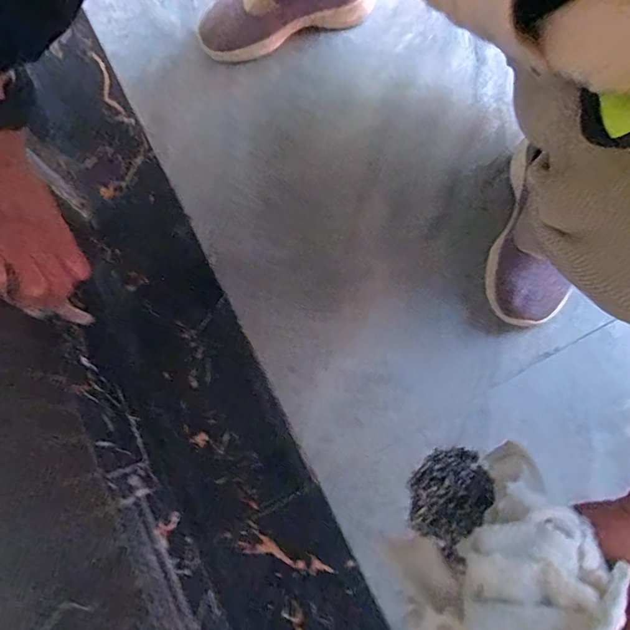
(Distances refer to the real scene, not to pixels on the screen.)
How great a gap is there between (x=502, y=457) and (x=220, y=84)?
574 mm

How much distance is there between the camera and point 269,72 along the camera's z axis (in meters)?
0.594

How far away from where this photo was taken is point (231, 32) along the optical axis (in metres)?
0.562

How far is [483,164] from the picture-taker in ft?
1.827

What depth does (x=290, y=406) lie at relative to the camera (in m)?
0.491

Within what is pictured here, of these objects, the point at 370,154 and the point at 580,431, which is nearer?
the point at 580,431

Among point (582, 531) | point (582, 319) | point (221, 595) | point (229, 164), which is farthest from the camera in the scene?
point (229, 164)

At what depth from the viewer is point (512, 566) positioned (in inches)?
7.37

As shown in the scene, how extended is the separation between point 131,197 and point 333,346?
325 millimetres

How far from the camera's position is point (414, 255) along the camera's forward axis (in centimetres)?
53.0

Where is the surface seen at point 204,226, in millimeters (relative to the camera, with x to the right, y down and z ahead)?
(-139, -112, 542)

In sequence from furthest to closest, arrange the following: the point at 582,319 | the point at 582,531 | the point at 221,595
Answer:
the point at 582,319
the point at 221,595
the point at 582,531

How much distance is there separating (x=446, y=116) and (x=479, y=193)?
12.2 centimetres

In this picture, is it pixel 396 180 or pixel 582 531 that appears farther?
pixel 396 180

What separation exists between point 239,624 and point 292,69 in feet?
2.208

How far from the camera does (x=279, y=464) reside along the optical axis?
1.582 feet

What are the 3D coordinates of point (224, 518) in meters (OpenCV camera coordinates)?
(-0.098, 0.220, 0.466)

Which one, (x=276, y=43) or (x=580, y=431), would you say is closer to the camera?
(x=580, y=431)

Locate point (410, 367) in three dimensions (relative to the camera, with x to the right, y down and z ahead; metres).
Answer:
(0.111, 0.061, 0.498)

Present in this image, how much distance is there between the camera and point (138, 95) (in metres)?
0.584

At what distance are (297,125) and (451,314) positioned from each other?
322mm

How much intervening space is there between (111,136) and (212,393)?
0.369m

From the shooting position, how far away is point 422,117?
0.579m
